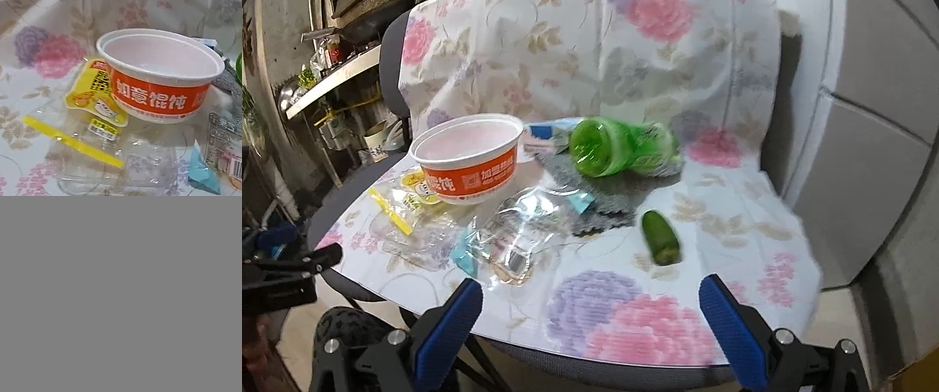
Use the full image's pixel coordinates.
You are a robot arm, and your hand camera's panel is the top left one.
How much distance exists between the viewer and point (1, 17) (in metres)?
0.396

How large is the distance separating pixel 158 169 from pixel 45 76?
286 millimetres

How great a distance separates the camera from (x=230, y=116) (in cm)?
28.2

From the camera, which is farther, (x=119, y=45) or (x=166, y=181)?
(x=119, y=45)

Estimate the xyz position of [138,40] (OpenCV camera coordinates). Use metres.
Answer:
(0.025, -0.079, 0.312)

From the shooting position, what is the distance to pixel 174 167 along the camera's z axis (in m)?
0.240

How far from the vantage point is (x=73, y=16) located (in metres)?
0.403

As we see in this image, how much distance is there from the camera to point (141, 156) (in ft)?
0.821

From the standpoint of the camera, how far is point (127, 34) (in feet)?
1.008

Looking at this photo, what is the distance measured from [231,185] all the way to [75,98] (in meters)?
0.203

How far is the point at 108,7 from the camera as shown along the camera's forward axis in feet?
1.318

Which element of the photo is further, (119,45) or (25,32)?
(25,32)

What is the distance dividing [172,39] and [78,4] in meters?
0.182

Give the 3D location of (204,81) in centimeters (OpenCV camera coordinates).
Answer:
(8.2, -1.9, 21.7)

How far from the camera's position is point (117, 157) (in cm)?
23.5

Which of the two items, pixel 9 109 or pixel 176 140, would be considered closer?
pixel 176 140

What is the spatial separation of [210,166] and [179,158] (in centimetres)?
3.7
